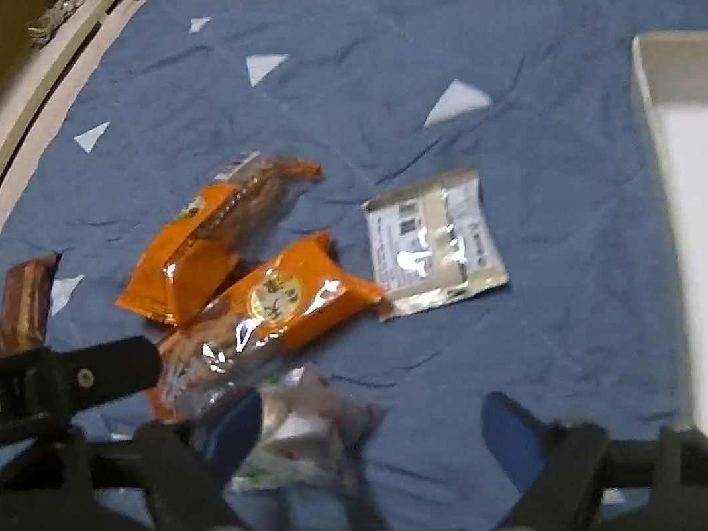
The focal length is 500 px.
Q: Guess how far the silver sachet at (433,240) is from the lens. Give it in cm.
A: Maybe 24.9 cm.
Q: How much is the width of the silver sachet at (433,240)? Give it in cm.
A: Best guess: 6.3 cm.
